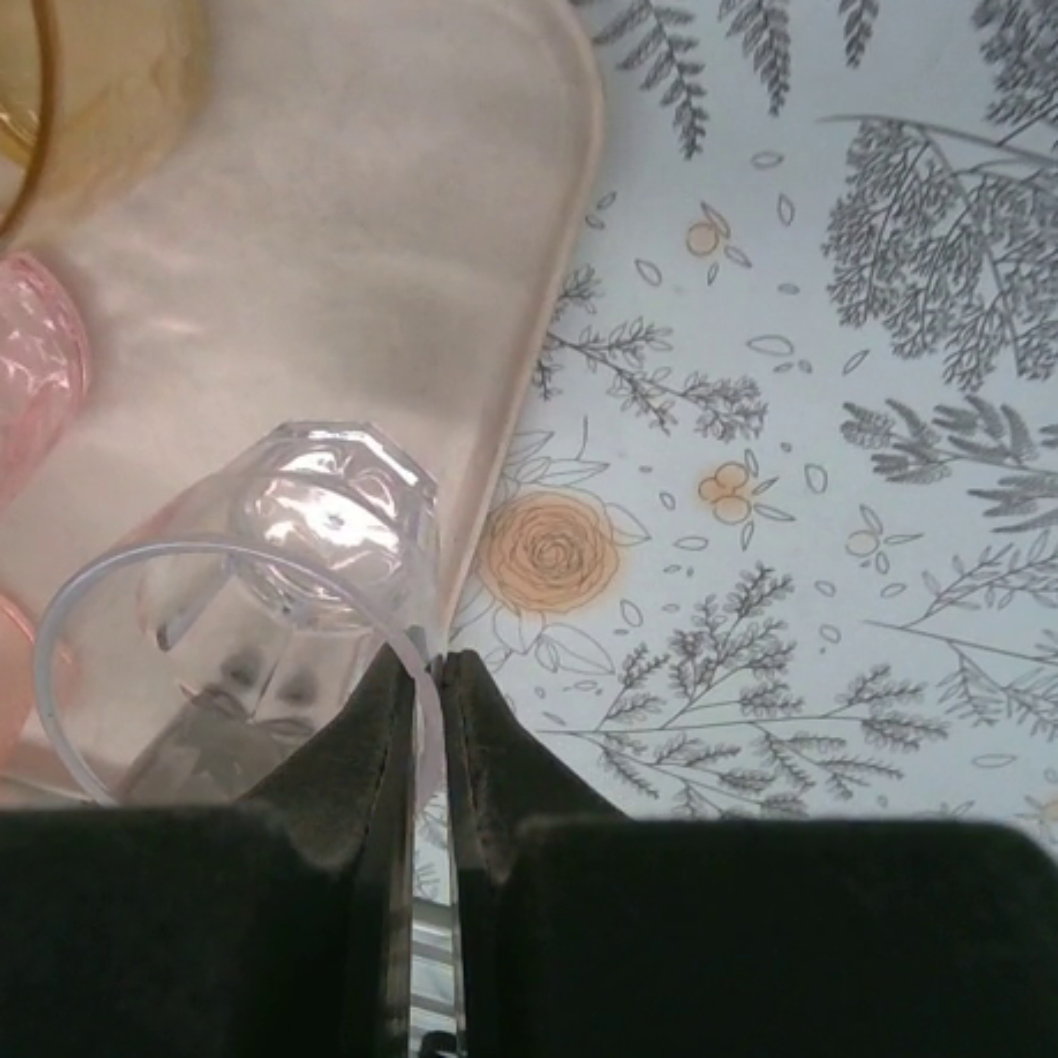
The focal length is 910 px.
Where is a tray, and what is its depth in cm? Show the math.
Position in the image: (351, 243)
Edges: (60, 245), (531, 368)
Span in pixels = sqrt((531 - 60)**2 + (368 - 245)**2) = 487 px
Actual span ~ 12.5 cm
Distance from the camera = focal length * actual span / span in pixels = 910 * 12.5 / 487 = 23.4 cm
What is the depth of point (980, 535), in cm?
24.1
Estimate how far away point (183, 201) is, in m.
0.224
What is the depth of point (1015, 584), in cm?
24.6
